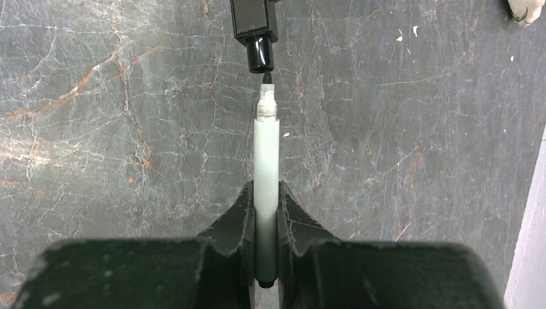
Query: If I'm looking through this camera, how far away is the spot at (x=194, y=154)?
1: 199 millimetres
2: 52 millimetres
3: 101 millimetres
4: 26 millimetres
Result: 1
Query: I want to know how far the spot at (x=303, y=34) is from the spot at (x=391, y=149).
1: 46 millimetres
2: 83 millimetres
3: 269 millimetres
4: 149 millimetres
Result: 4
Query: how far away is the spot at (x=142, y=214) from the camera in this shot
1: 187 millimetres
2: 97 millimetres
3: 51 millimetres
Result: 1
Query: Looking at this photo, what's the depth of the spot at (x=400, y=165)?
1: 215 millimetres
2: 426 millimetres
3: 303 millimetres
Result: 3
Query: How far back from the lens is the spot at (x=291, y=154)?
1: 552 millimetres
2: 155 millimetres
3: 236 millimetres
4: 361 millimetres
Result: 3
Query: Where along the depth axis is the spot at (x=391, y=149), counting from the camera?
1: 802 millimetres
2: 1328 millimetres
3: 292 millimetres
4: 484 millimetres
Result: 3
